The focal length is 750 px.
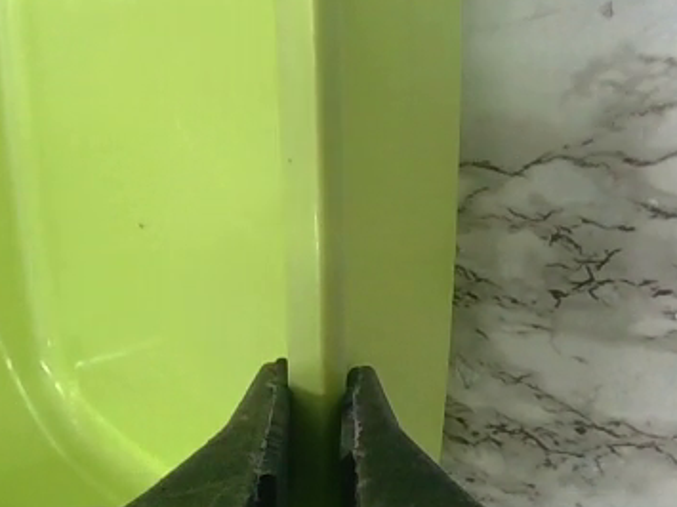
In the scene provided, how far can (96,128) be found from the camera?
0.978 ft

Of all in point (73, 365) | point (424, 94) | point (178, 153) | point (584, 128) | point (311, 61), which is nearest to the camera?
point (311, 61)

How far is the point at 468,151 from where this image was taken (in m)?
0.248

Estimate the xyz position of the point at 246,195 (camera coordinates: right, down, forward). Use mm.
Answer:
(-30, -19, 246)

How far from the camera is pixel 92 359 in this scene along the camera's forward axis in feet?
1.099

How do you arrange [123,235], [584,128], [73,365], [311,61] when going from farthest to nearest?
[73,365] > [123,235] > [584,128] > [311,61]

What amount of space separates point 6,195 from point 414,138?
24.8 cm

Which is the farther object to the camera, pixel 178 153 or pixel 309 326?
pixel 178 153

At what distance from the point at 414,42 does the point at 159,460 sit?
22.7 centimetres

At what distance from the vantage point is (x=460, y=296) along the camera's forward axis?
0.833 feet

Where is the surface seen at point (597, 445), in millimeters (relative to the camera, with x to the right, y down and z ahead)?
(83, 61, 235)

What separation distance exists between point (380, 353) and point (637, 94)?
123mm

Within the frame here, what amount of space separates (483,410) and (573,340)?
41 millimetres

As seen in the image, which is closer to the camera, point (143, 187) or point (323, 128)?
point (323, 128)

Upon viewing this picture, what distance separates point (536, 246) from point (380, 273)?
10.5cm

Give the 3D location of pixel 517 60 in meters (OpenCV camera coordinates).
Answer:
(0.057, -0.061, 0.236)

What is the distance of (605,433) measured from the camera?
23.3 centimetres

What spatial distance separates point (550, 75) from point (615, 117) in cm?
2.4

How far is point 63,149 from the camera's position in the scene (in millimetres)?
316

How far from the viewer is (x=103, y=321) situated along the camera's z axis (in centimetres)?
32.2

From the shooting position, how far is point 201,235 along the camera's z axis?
266 millimetres

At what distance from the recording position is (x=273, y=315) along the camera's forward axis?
24.7 centimetres

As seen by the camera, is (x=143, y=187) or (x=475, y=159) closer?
(x=475, y=159)
